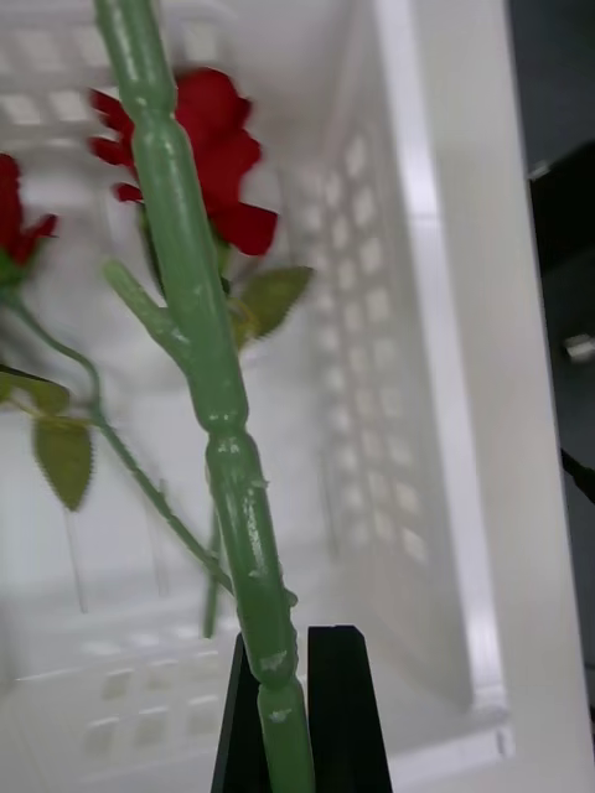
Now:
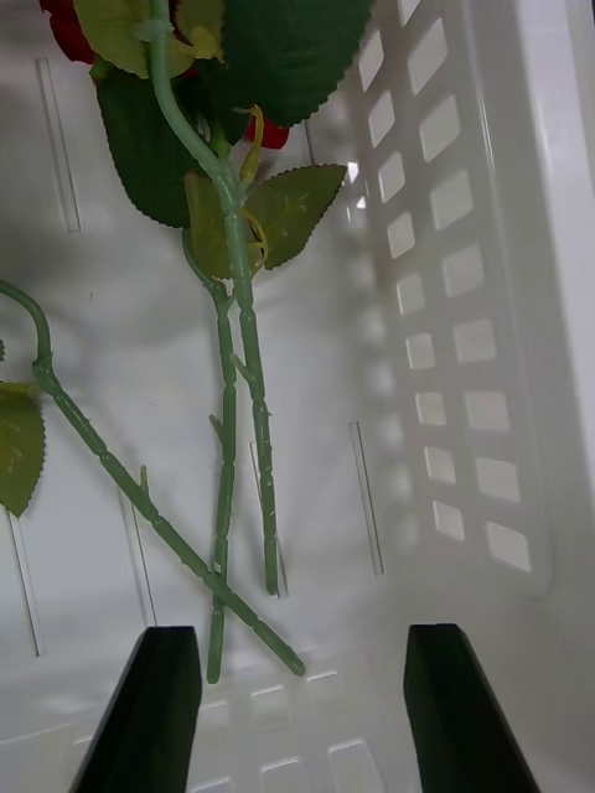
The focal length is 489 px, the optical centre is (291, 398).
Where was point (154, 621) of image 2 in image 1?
[166, 590]
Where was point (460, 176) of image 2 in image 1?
[382, 292]
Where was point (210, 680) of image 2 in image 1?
[205, 636]
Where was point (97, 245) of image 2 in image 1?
[134, 319]
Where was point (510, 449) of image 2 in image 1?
[411, 477]
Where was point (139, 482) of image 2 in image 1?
[158, 490]
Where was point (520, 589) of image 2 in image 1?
[419, 575]
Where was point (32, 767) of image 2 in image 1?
[79, 687]
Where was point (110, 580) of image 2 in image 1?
[136, 560]
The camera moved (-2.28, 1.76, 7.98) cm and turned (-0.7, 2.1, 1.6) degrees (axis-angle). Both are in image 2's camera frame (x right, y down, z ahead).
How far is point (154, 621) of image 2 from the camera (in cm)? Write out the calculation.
Match in image 1: (166, 590)
Lens distortion: small
Corrected for the turn = (166, 590) rotated by (0.7, -2.1, -1.6) degrees = (153, 589)
Parallax in y = 589 - 621 = -32 px
Pixels from centre = 589 - 398 = 191 px
Depth = (focal length · move down - pixels from centre · move ahead) / parallax = (489 · 1.76 - 191 · 7.98) / (-32) = (860.64 - 1524.18) / (-32) = -663.54 / (-32) = 20.7 cm
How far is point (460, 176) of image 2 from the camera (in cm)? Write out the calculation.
Match in image 1: (382, 292)
Lens distortion: small
Corrected for the turn = (382, 292) rotated by (0.7, -2.1, -1.6) degrees = (361, 284)
Parallax in y = 284 - 176 = 108 px
Pixels from centre = 284 - 398 = -114 px
Depth = (focal length · move down - pixels from centre · move ahead) / parallax = (489 · 1.76 - (-114) · 7.98) / 108 = (860.64 - (-909.72)) / 108 = 1770.36 / 108 = 16.4 cm
